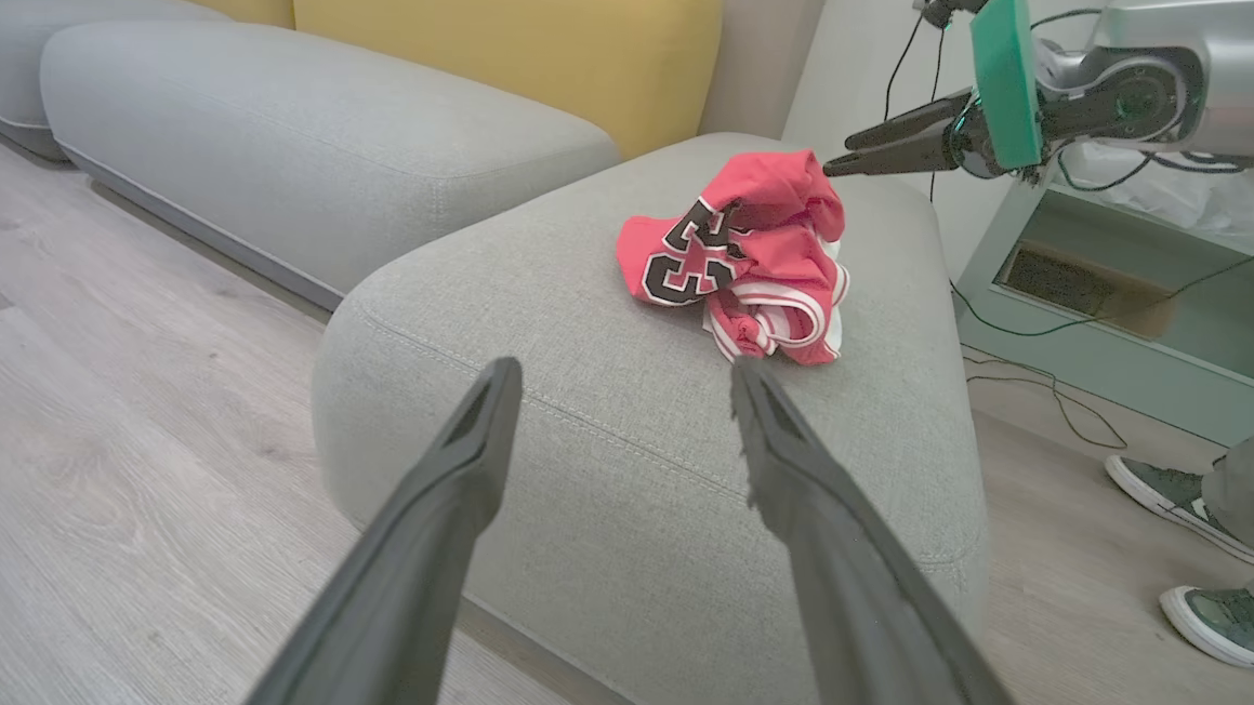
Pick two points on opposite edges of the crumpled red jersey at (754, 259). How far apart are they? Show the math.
True span ≈ 17.2 cm
Edges: (619, 266), (837, 256)
Span in pixels = √((837 - 619)² + (266 - 256)²) = 218 px
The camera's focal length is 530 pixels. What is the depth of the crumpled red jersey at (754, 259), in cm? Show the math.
Depth = focal length · true span / span in pixels = 530 · 17.2 / 218 = 41.8 cm
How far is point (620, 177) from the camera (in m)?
0.764
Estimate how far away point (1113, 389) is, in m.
1.222
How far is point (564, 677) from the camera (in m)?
0.524
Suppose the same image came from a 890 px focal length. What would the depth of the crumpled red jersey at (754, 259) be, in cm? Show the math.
Depth = focal length · true span / span in pixels = 890 · 17.2 / 218 = 70.2 cm
